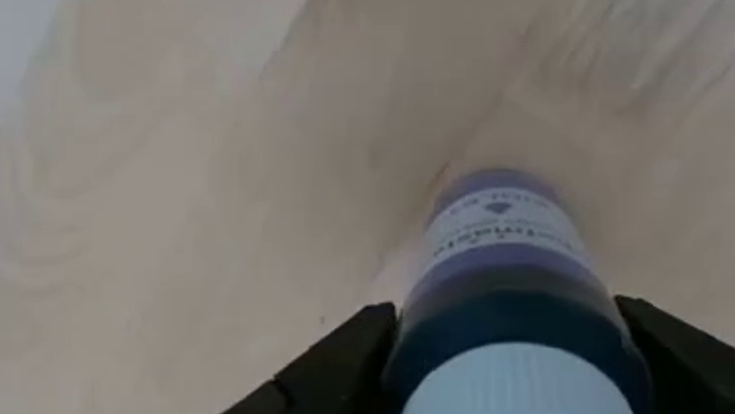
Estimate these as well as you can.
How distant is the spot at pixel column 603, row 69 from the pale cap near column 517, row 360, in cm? 8.6cm
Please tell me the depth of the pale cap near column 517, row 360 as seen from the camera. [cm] 6.9cm
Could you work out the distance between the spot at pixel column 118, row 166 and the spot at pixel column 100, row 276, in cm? 2.9cm
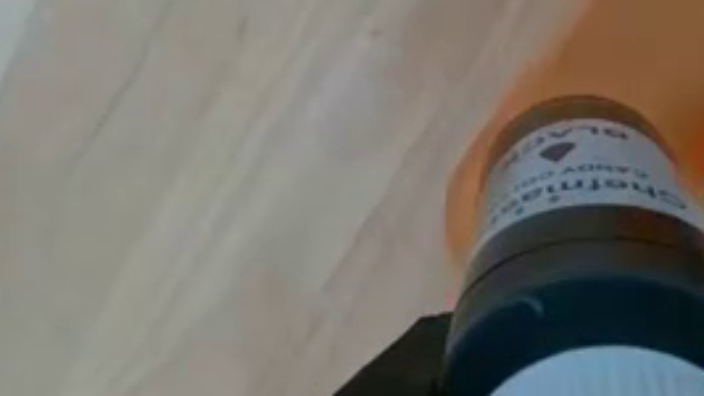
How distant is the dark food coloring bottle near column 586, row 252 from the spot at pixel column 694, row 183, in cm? 12.9cm
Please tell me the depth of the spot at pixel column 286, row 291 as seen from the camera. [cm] 23.4cm
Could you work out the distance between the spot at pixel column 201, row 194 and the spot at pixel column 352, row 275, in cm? 4.4cm
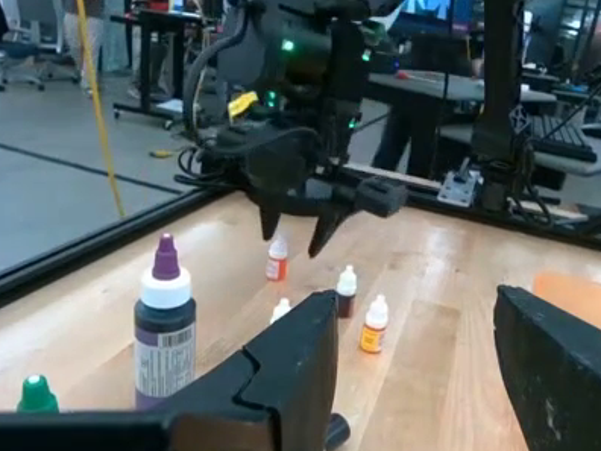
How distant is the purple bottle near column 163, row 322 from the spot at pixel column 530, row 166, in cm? 59.8cm
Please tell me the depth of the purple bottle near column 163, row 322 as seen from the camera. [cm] 29.1cm
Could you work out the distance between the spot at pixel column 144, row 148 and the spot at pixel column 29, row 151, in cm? 77.8cm
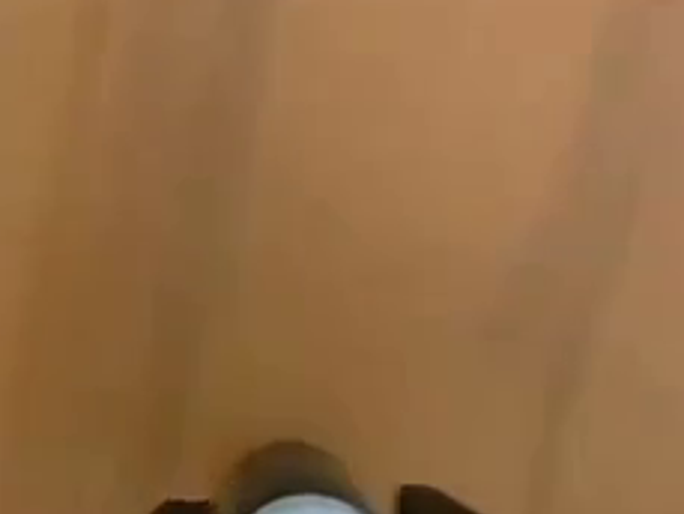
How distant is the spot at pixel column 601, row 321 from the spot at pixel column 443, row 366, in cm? 2.0cm
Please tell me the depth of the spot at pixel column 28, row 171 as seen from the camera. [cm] 10.8cm
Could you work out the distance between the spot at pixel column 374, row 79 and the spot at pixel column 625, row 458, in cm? 5.6cm
